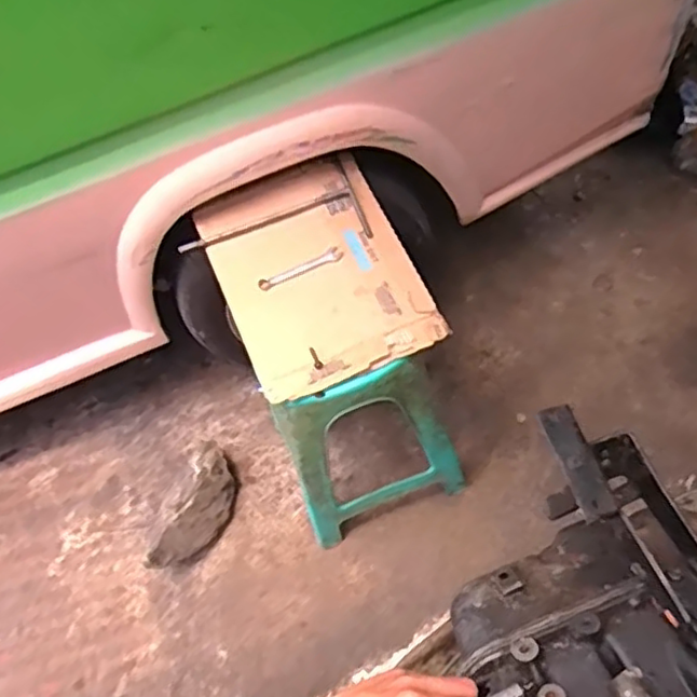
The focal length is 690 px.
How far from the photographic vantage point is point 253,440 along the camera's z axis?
1505 mm

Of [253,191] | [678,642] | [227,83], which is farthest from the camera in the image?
[253,191]

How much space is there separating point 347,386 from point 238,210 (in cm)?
35.6

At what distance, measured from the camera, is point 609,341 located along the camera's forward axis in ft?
4.95

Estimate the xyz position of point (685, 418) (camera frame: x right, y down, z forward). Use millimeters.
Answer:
(693, 143, 1358)

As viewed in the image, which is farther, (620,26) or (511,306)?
(511,306)

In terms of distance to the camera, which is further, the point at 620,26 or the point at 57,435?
the point at 57,435

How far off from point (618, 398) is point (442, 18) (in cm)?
79.5

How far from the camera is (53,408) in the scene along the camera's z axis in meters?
1.59

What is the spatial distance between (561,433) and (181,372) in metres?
1.22

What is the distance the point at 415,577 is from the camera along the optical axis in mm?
1265

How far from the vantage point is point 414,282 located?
1.10 metres

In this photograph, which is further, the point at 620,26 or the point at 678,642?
the point at 620,26

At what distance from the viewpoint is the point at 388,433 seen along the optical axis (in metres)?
1.47

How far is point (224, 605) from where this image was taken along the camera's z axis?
4.341 ft

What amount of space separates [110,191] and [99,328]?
310 mm

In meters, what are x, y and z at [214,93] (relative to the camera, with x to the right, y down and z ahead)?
(-0.181, -0.346, 1.046)

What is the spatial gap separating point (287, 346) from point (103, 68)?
1.389 feet

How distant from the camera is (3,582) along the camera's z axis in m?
1.41

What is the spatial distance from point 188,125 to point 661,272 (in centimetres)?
107.2

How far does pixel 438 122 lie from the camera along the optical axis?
3.873 ft

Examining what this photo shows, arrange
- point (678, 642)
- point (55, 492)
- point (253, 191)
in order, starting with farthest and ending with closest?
point (55, 492), point (253, 191), point (678, 642)

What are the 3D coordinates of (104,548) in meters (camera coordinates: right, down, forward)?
(-0.491, 0.411, 1.418)
